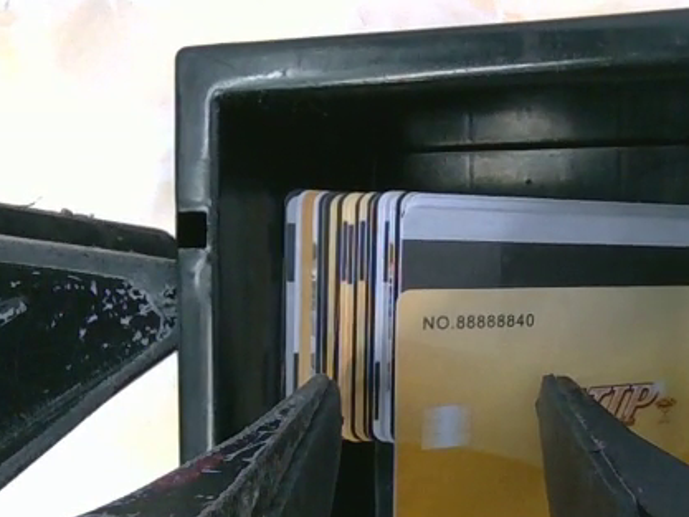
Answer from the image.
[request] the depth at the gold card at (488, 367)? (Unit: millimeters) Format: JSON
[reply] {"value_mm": 139}
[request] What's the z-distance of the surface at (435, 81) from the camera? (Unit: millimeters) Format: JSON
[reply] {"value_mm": 127}
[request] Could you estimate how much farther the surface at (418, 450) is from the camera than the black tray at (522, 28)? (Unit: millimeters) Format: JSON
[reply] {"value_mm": 21}
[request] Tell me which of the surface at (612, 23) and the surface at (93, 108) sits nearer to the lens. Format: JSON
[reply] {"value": "surface at (612, 23)"}
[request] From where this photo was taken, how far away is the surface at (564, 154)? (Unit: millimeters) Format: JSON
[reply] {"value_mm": 160}
